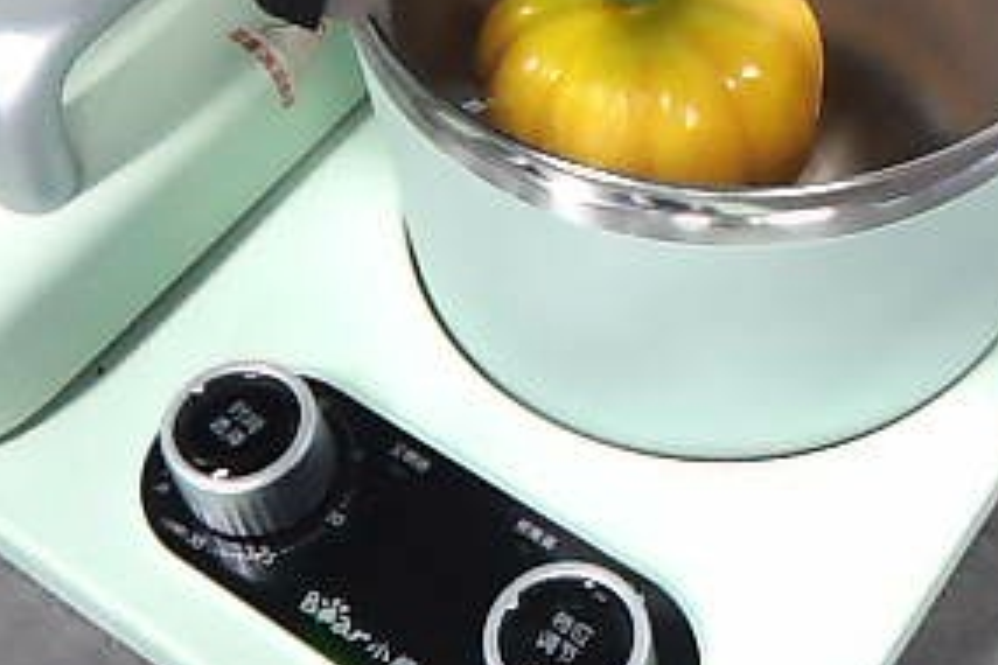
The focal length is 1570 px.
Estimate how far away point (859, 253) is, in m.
0.286
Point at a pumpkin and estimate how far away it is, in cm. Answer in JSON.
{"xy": [653, 47], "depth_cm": 34.5}
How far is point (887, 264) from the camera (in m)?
0.293
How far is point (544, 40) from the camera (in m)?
0.349
